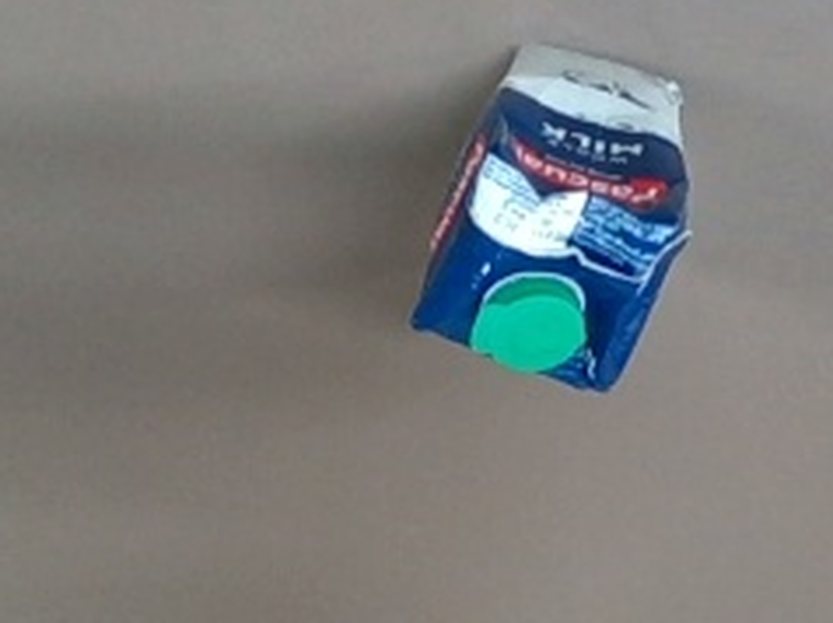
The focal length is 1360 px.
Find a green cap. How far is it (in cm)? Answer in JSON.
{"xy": [533, 313], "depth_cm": 41.1}
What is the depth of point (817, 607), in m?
0.651
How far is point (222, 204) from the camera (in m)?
0.609
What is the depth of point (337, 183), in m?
0.608
